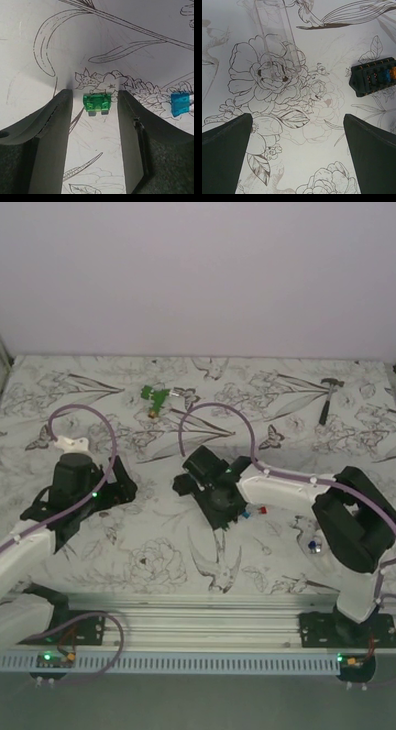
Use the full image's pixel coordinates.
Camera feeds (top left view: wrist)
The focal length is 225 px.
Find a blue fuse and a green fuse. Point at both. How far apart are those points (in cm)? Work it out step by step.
Blue fuse: at (180, 103), depth ≈ 15.6 cm
Green fuse: at (97, 103), depth ≈ 15.3 cm
Offset in the image plane ≈ 5.8 cm
Depth offset = 15.6 − 15.3 = 0.3 cm
Straight-line distance = √(offset in the image plane² + depth offset²) = √(5.8² + 0.3²) = 5.8 cm
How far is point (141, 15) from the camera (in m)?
0.12
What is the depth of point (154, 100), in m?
0.16
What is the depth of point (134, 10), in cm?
12.1
